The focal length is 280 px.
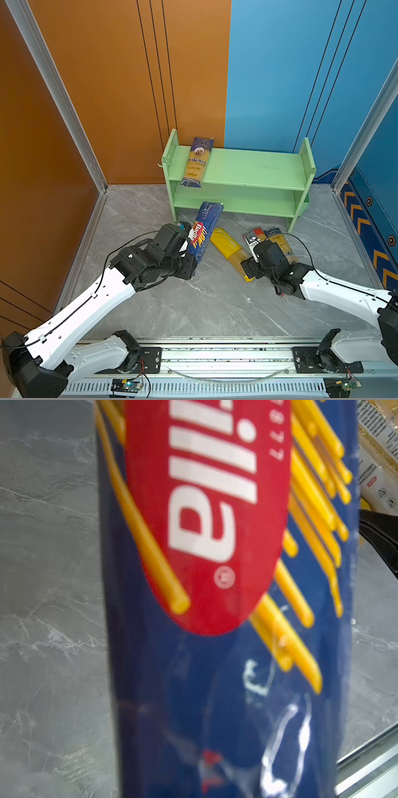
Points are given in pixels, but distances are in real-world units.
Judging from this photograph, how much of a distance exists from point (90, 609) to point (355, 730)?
0.31m

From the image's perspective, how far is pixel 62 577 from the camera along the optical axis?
288mm

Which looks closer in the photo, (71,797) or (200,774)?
(200,774)

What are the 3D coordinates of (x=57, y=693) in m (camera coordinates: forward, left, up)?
(0.281, 0.128, -0.080)

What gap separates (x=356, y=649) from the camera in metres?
0.32

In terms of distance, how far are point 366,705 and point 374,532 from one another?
0.668 ft

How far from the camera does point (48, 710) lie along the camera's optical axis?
0.28 m

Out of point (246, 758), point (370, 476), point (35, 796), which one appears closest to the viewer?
point (246, 758)

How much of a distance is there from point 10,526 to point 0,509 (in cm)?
1.9

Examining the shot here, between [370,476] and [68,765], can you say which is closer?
[68,765]

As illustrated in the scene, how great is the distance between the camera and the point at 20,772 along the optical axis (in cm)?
27.4

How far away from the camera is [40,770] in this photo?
275 millimetres

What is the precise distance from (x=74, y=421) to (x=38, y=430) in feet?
0.12

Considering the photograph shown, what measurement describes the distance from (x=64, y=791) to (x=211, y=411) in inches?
12.61

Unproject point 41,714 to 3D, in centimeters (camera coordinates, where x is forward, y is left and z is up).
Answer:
(27.8, 14.0, -9.7)

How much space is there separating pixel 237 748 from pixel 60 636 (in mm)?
272

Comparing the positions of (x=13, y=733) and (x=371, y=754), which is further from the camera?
(x=371, y=754)

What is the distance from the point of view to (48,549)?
0.29 meters

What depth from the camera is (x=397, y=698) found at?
12.66 inches

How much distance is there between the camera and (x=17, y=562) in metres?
0.28

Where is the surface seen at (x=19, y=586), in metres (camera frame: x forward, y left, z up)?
(0.284, 0.165, 0.012)

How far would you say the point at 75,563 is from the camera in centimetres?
29.0

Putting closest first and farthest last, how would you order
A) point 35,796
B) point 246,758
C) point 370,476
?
point 246,758 < point 35,796 < point 370,476
